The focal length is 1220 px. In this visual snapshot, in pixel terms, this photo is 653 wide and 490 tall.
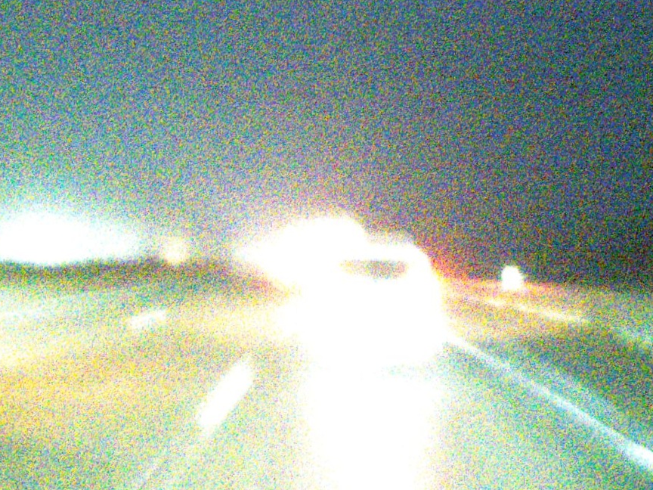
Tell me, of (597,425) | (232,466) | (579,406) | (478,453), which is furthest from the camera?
(579,406)

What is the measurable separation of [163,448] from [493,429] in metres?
3.29

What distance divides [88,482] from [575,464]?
379 centimetres

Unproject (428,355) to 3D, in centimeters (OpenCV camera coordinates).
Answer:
(133, 135, 1570)

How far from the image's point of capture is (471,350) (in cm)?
1567

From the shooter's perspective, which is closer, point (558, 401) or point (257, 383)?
point (558, 401)

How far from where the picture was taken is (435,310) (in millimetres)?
15887

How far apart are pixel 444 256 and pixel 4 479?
27.3 ft

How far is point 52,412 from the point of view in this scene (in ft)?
41.4

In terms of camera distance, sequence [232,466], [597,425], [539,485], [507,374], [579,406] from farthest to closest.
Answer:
1. [507,374]
2. [579,406]
3. [597,425]
4. [232,466]
5. [539,485]

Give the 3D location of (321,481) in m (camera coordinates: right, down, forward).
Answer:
(-0.03, 1.63, 8.80)

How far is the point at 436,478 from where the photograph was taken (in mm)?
8985

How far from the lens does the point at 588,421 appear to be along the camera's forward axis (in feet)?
40.6

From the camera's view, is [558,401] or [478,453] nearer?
[478,453]

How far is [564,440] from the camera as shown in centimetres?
1087

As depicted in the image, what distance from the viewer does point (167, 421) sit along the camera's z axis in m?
11.8

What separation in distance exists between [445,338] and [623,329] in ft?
34.4

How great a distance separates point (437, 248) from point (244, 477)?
7.63 metres

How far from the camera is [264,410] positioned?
13121mm

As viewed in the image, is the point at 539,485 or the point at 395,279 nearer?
the point at 539,485

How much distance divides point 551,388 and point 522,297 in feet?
84.2

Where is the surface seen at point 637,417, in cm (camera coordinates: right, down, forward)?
(326, 172, 1274)

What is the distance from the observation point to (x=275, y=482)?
8556mm
